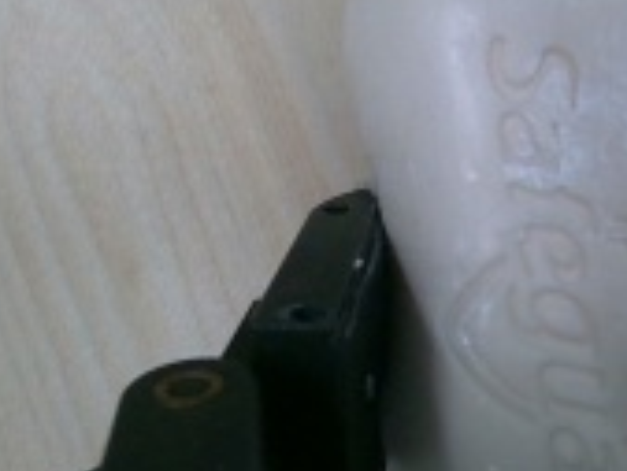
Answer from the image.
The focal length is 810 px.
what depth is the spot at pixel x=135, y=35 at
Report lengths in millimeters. 143 mm
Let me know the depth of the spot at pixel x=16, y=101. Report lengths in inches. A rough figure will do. 6 in
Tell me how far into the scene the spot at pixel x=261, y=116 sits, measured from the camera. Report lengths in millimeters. 140 mm
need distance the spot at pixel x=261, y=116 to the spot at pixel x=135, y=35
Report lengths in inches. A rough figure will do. 1 in
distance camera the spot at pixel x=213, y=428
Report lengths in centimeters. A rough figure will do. 6 cm
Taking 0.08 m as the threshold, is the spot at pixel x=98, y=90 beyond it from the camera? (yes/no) yes
